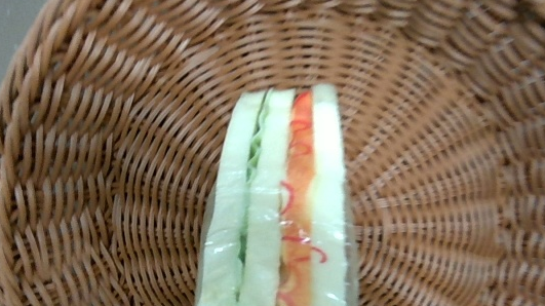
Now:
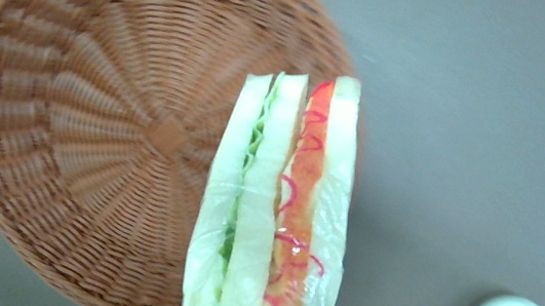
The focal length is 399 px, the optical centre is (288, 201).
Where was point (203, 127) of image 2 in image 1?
[359, 220]
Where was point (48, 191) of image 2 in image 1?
[93, 272]
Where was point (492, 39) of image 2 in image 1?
out of view
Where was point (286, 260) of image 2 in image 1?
moved
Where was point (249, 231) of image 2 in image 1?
moved
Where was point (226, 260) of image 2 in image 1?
moved
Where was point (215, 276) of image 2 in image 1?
moved
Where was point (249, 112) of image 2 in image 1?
moved
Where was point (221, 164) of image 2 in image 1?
moved
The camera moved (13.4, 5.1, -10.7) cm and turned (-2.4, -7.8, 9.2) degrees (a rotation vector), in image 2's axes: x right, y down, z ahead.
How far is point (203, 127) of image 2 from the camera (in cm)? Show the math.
In image 1: (359, 220)
Lens distortion: small
Without the rotation = (359, 220) rotated by (2.4, 7.8, -9.2) degrees = (417, 187)
Shift in x = 417 - 203 = 214 px
Pixels from centre = 417 - 288 = 129 px
Depth = (focal length * move right - pixels from centre * move ahead) / shift = (399 * 13.4 - 129 * (-10.7)) / 214 = (5346.6 - (-1380.3)) / 214 = 6726.9 / 214 = 31.4 cm
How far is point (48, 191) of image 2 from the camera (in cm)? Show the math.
In image 1: (93, 272)
Lens distortion: small
Without the rotation = (93, 272) rotated by (2.4, 7.8, -9.2) degrees = (169, 276)
Shift in x = 169 - 48 = 121 px
Pixels from centre = 169 - 288 = -119 px
Depth = (focal length * move right - pixels from centre * move ahead) / shift = (399 * 13.4 - (-119) * (-10.7)) / 121 = (5346.6 - 1273.3) / 121 = 4073.3 / 121 = 33.7 cm
